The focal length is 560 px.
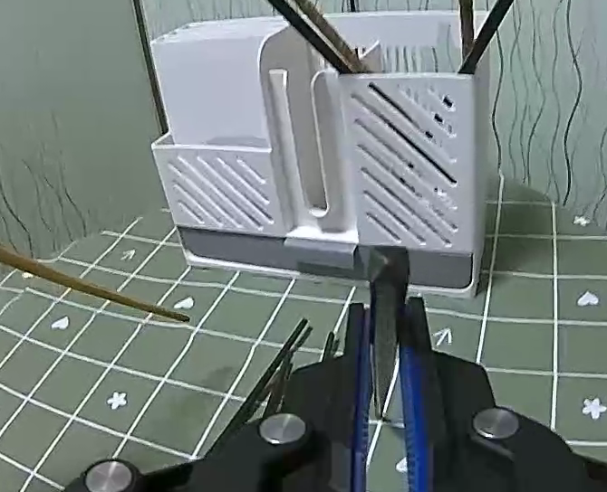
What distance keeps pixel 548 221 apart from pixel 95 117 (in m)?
0.780

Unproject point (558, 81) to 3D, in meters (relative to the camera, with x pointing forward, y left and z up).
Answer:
(0.578, -0.294, 0.189)

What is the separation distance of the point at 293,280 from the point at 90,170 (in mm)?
652

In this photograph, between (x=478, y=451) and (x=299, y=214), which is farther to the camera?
(x=299, y=214)

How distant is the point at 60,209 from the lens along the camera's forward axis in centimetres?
90.3

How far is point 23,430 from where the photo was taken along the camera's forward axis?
333mm

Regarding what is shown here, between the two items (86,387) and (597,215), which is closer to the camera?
(86,387)

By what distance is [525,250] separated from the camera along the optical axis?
0.411 meters

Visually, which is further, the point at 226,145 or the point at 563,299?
the point at 226,145

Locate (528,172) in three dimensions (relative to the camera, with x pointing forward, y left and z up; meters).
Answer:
(0.666, -0.287, 0.092)

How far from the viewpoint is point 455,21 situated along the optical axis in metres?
0.345

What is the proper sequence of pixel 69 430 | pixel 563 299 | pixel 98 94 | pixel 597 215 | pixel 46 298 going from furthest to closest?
1. pixel 98 94
2. pixel 597 215
3. pixel 46 298
4. pixel 563 299
5. pixel 69 430

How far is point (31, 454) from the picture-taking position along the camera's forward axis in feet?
1.034

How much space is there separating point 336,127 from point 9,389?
1.000 ft

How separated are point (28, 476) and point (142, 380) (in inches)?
4.16

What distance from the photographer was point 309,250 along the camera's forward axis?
399 millimetres

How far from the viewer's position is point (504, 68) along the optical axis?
0.611 metres

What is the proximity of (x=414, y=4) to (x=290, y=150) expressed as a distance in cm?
37.7

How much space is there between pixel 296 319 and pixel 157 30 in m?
0.729

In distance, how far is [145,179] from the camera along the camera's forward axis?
1051 millimetres

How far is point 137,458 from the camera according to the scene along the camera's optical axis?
30.7cm

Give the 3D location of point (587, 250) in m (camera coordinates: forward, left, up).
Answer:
(0.396, -0.220, -0.007)

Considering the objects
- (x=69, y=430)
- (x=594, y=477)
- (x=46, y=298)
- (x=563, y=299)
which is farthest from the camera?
(x=46, y=298)
